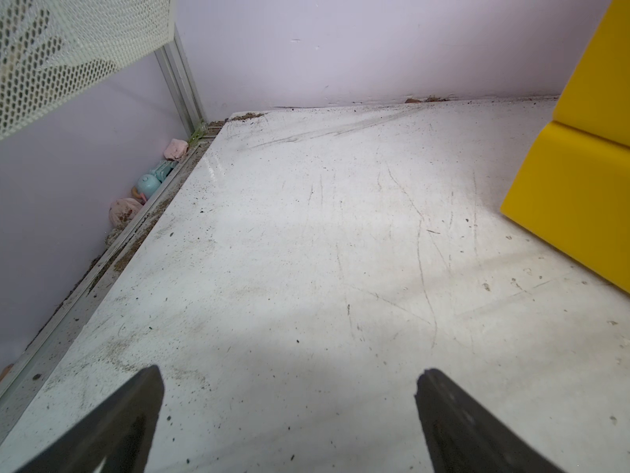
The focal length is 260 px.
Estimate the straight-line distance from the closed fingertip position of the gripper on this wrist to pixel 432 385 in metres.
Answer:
0.048

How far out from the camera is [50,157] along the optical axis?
24.4 cm

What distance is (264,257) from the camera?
0.228m

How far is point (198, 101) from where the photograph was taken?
1.412ft

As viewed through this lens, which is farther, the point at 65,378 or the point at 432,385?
the point at 65,378

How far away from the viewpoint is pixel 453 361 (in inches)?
6.56

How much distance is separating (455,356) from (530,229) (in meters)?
0.115

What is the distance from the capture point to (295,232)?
0.802ft

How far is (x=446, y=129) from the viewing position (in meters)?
0.333

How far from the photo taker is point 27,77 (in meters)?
0.127

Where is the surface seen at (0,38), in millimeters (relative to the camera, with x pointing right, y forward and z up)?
(-154, 116, 91)

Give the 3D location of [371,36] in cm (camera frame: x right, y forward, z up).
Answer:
(7.2, 34.8, 24.3)

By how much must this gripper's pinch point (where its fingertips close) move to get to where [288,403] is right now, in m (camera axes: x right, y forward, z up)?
(-0.008, 0.061, -0.042)

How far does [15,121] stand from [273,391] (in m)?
0.195

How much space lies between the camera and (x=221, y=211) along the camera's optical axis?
0.272 metres

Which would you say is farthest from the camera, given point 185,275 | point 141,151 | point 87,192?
point 141,151

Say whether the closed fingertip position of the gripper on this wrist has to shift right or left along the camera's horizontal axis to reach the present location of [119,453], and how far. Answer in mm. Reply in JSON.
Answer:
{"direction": "left", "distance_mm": 48}

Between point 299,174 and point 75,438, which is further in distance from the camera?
point 299,174

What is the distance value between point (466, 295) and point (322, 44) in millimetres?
341

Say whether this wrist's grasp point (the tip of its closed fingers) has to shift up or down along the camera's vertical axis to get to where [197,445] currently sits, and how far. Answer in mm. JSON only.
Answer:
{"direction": "down", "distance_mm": 61}

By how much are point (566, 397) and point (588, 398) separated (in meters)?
0.010

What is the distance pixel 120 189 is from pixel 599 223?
1.486ft

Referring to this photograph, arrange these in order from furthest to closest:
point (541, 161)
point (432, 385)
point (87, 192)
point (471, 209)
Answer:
point (87, 192)
point (471, 209)
point (541, 161)
point (432, 385)

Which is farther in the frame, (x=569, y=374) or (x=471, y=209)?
(x=471, y=209)

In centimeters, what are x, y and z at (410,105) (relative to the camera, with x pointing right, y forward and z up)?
(13.1, 38.1, 17.1)

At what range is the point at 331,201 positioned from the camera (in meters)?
0.268

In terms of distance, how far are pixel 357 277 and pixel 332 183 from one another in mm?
113
